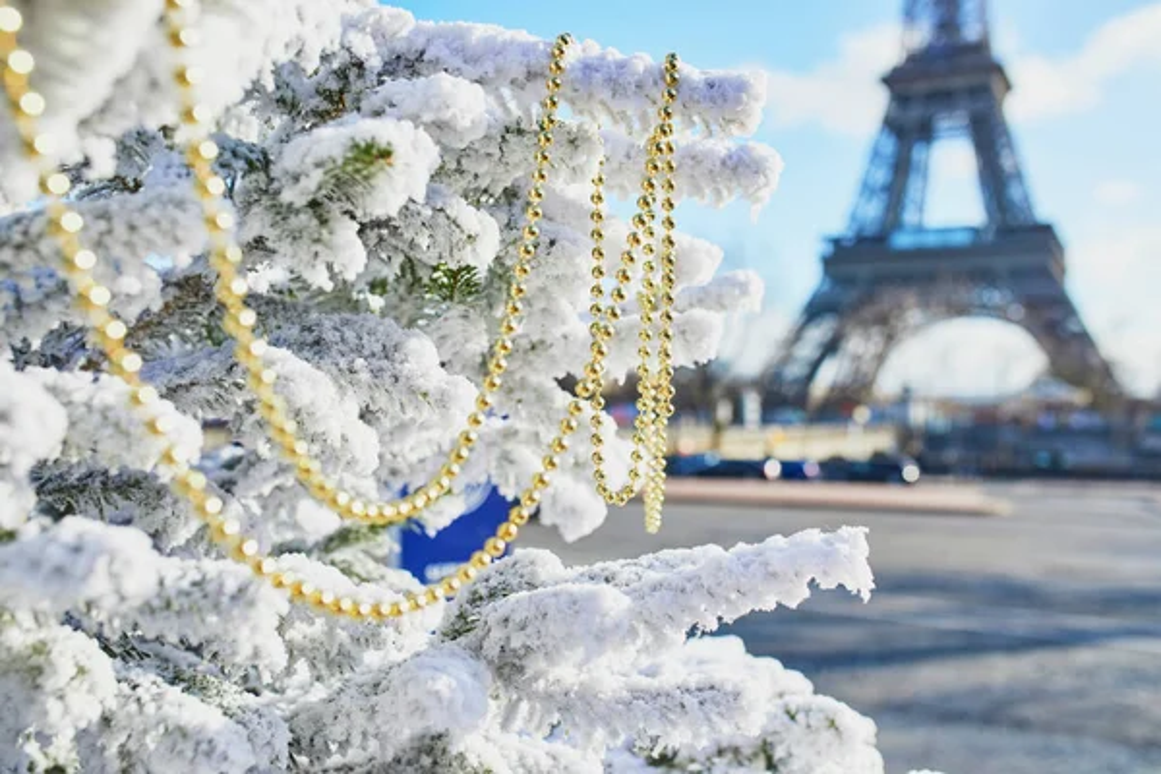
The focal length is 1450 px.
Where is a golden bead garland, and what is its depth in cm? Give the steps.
Position in the image: (649, 302)
Opposite edges: (649, 531), (668, 55)
Span in the image = sqrt((668 - 649)^2 + (531 - 55)^2) = 476 px
Real span ≈ 29.0 cm
Depth = focal length * real span / span in the image = 1450 * 29.0 / 476 = 88.3 cm
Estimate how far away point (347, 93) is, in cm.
75.1
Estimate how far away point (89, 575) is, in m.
0.545
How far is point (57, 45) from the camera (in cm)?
54.4
